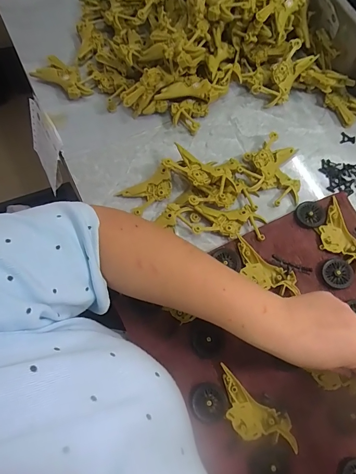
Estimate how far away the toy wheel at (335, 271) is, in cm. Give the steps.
Edge pixels: (321, 273), (353, 273)
Physical span ≈ 4.0 cm
Apparent span = 353 - 321 = 32 px
Focal length ≈ 340 px
Depth = focal length × physical span / apparent span = 340 × 4.0 / 32 = 42.5 cm
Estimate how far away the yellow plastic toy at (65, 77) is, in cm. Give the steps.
Edge pixels: (30, 73), (92, 93)
Physical span ≈ 10.4 cm
Apparent span = √((92 - 30)² + (93 - 73)²) = 65 px
Depth = focal length × physical span / apparent span = 340 × 10.4 / 65 = 54.4 cm
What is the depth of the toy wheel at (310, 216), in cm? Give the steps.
Edge pixels: (294, 215), (325, 215)
Physical span ≈ 4.2 cm
Apparent span = 325 - 294 = 31 px
Depth = focal length × physical span / apparent span = 340 × 4.2 / 31 = 46.1 cm
